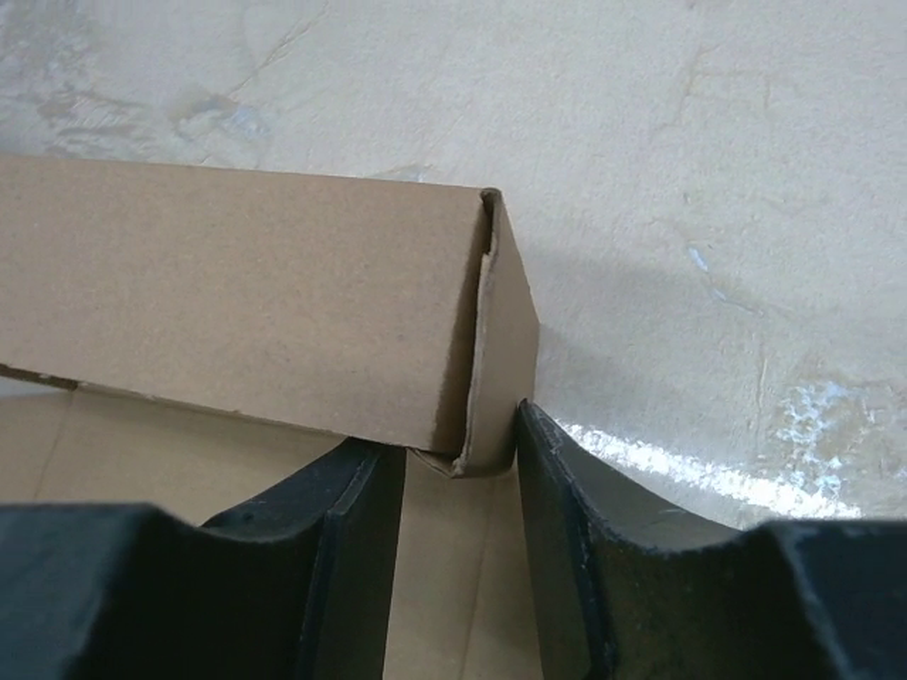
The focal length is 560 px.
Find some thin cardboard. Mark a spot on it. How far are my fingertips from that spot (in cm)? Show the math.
Where the fingertips would meet: at (459, 415), depth ≈ 14.9 cm
Thin cardboard: at (360, 308), depth ≈ 10.2 cm
Forward = object depth - fingertip depth = 10.2 - 14.9 = -4.7 cm
Right of the fingertips ≈ -1.8 cm
Down from the fingertips ≈ -2.5 cm
Total distance = √(forward² + right² + down²) = √((-4.7)² + (-1.8)² + (-2.5)²) = 5.6 cm
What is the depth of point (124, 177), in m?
0.123
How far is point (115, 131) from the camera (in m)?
0.252
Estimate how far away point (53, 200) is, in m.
0.126
